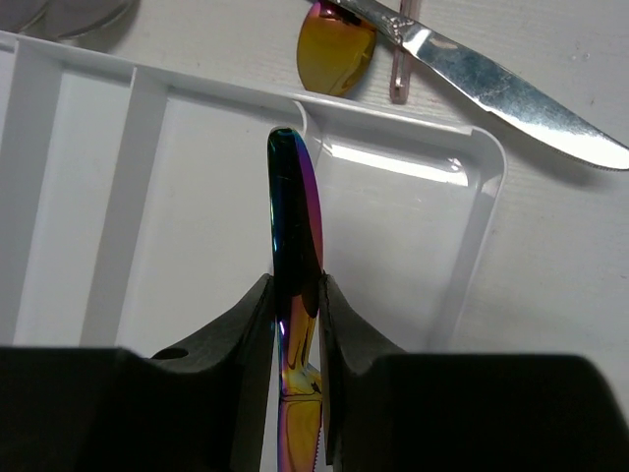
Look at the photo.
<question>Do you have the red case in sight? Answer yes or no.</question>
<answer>No</answer>
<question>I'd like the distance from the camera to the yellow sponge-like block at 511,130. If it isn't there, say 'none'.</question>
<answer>none</answer>
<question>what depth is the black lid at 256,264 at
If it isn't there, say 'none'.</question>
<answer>none</answer>
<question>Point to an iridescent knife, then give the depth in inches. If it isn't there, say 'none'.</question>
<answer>293,198, 4.8 inches</answer>
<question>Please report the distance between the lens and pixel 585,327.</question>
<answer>~7.9 inches</answer>
